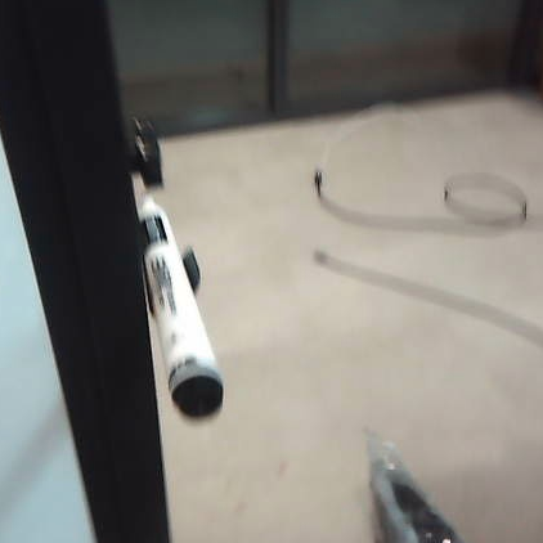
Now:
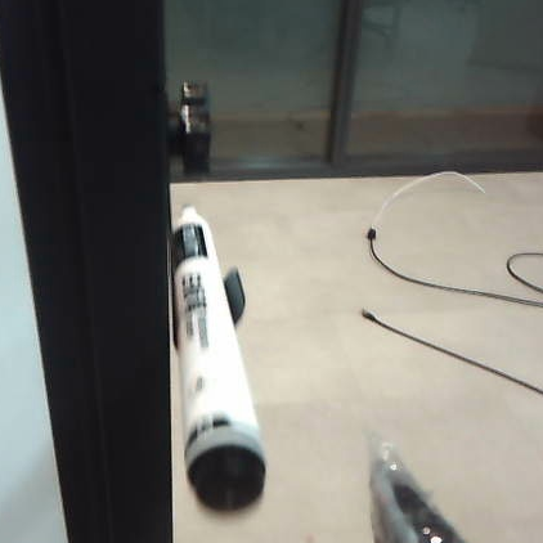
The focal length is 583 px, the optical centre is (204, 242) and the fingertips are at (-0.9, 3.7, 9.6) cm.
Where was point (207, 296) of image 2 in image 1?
[171, 274]
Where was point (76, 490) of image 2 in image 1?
[81, 429]
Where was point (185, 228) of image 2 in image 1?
[148, 220]
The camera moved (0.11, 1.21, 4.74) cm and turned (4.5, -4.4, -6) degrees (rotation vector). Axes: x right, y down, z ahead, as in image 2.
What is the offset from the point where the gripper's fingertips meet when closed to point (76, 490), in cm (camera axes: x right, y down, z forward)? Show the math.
Match in image 1: (81, 429)
Lens distortion: small
With the camera's turn undone = (81, 429) rotated by (-4.5, 4.4, 6) degrees = (103, 466)
Shift in x = 103 - 76 = 27 px
Pixels from centre = 103 - 204 = -101 px
Depth = (focal length * move right - pixels from centre * move ahead) / shift = (583 * 0.11 - (-101) * 4.74) / 27 = (64.13 - (-478.74)) / 27 = 542.87 / 27 = 20.1 cm
Right of the camera = (x - centre x) * depth / focal length = (76 - 204) * 20.1 / 583 = -4.4 cm
Down from the camera = (y - centre y) * depth / focal length = (490 - 242) * 20.1 / 583 = 8.6 cm
Offset = (right, down, depth) - fingertips = (-4.4, 8.6, 20.1) - (-0.9, 3.7, 9.6) = (-3.5, 4.9, 10.5) cm
Would closing now pinch that exact spot? no
